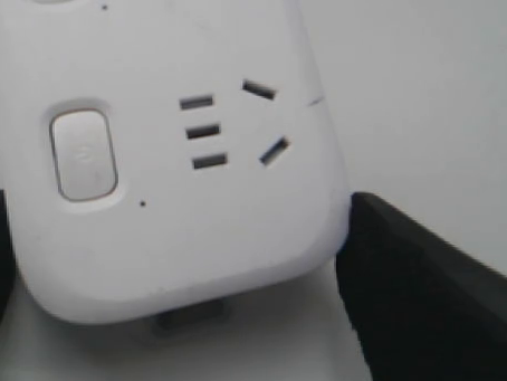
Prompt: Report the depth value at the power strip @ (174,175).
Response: About 97 millimeters.

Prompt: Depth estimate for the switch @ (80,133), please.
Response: About 97 millimeters.

